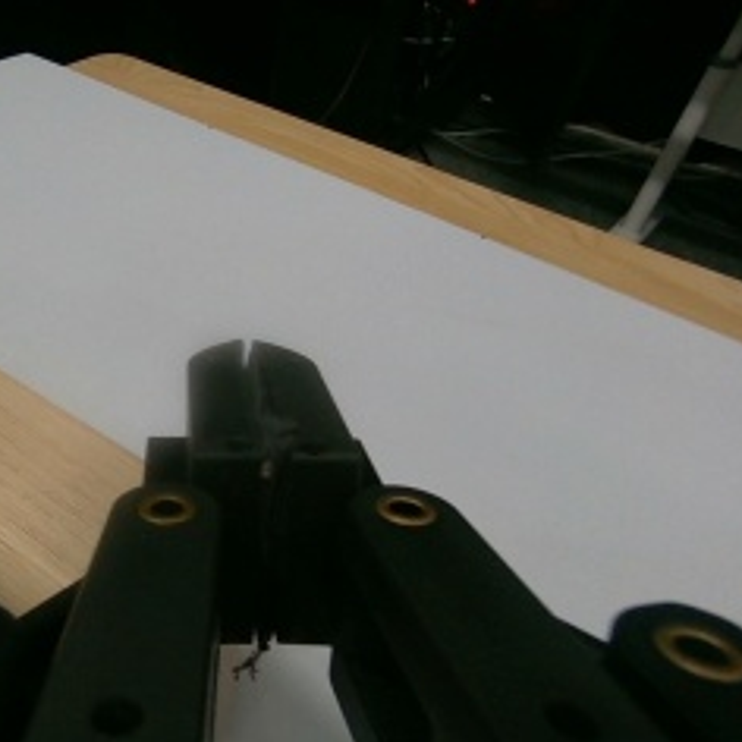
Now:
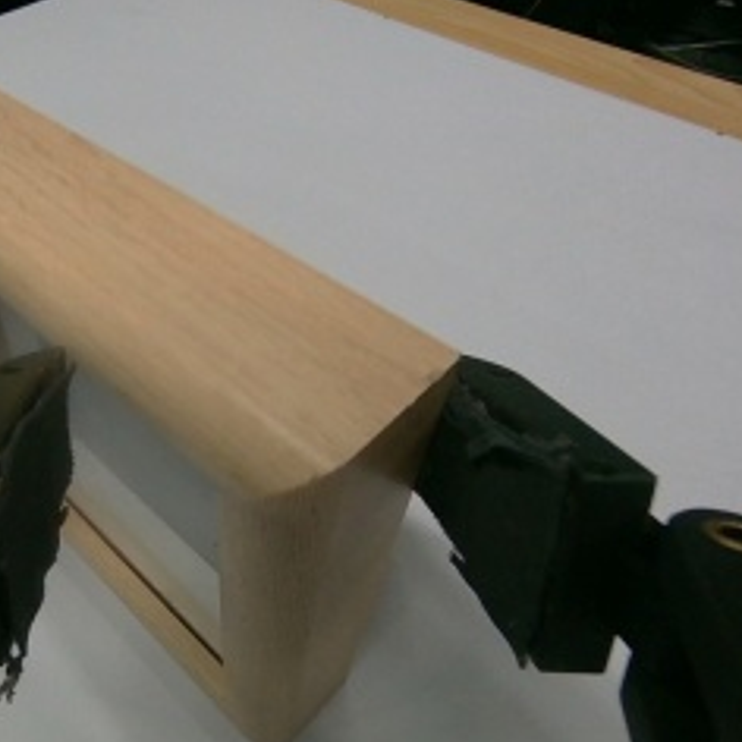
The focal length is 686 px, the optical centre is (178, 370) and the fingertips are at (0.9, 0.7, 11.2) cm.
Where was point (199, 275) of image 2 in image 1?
[38, 472]
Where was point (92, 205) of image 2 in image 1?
out of view
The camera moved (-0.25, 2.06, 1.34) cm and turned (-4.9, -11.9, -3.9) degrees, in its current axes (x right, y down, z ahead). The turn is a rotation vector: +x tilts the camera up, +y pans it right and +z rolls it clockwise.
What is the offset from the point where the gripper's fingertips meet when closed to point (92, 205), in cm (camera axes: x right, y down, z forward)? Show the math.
In image 1: out of view, so can't triangulate
Estimated depth ≈ 10.8 cm
Right of the camera = (x - centre x) · depth / focal length = (92 - 178) · 10.8 / 686 = -1.4 cm
Down from the camera = (y - centre y) · depth / focal length = (205 - 370) · 10.8 / 686 = -2.6 cm
From the fingertips = (right, down, depth) - fingertips = (-1.4, -2.6, 10.8) - (0.9, 0.7, 11.2) = (-2.3, -3.3, -0.4) cm
If I closed now, would that point be between the fingertips? no
